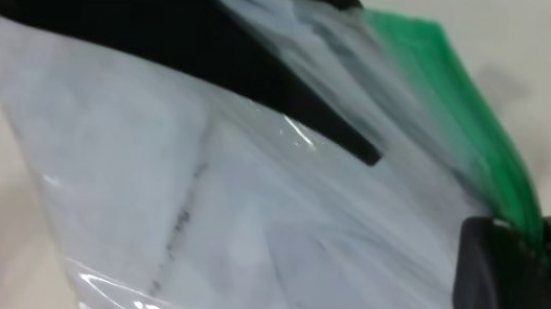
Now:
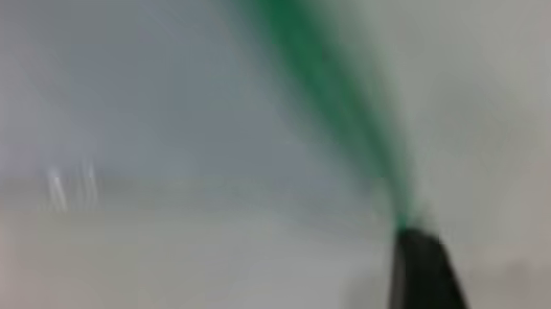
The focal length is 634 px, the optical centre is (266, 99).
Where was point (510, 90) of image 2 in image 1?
out of view
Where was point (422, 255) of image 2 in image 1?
on the gripper
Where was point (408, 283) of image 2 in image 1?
on the gripper
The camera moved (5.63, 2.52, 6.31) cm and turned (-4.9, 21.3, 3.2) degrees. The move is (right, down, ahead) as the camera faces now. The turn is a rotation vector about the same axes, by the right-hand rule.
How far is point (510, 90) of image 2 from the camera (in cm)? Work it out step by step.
In image 1: out of view, so can't triangulate
Depth ≈ 22.2 cm
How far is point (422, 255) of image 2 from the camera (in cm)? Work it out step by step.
In image 1: it moves with the camera, so can't triangulate
Depth ≈ 11.0 cm
